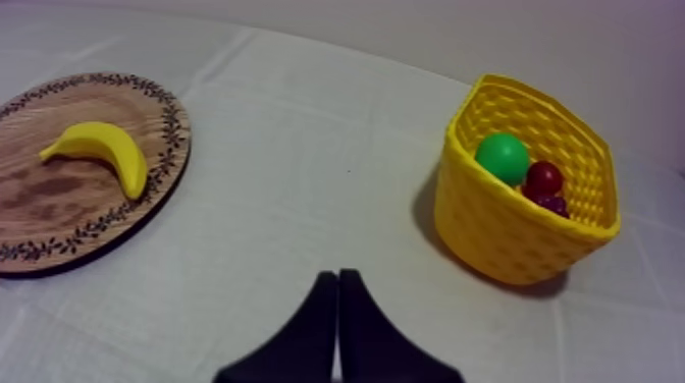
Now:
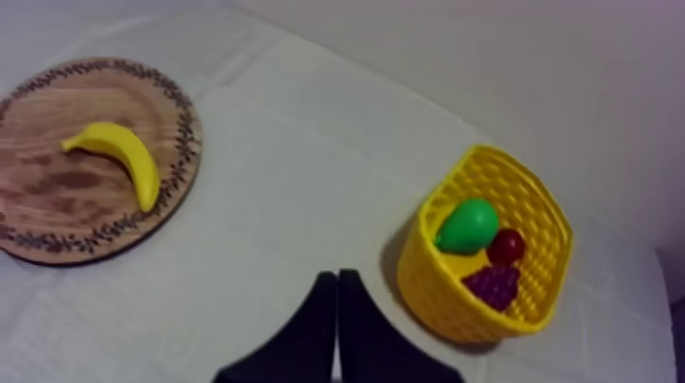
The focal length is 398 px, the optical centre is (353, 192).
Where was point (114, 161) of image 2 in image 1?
[96, 161]
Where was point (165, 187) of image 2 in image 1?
[154, 175]
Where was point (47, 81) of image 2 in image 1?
[22, 105]
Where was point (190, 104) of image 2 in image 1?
[173, 98]
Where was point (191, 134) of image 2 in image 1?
[177, 124]
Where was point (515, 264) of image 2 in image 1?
[557, 195]
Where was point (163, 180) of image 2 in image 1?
[151, 169]
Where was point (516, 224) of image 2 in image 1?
[545, 157]
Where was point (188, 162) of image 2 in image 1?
[177, 148]
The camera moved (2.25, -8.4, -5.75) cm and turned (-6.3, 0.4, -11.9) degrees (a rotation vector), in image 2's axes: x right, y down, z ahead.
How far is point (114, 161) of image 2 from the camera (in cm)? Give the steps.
Match in image 1: (96, 161)
Lens distortion: too large to triangulate
Depth ≈ 38.1 cm
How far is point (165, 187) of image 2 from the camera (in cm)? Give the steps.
Match in image 1: (154, 175)
Lens distortion: too large to triangulate
Depth ≈ 38.1 cm
